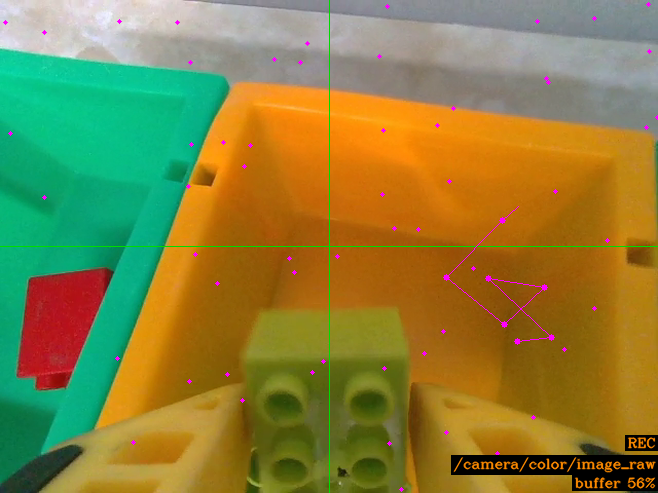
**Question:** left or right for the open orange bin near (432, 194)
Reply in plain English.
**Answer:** Right, that's it.

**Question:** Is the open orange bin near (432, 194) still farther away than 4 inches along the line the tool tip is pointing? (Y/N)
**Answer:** N.

